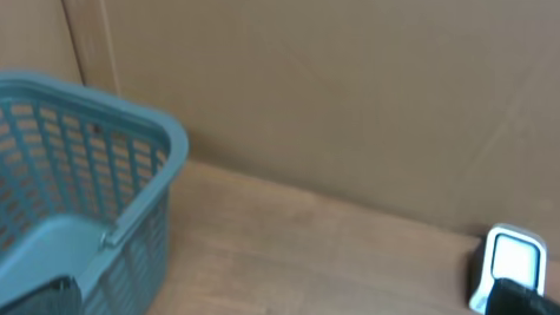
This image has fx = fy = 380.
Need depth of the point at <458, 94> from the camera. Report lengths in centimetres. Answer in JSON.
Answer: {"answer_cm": 56.0}
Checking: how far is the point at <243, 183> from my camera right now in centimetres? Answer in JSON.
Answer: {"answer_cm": 75.9}
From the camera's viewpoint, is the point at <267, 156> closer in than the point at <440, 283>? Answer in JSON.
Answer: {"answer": false}
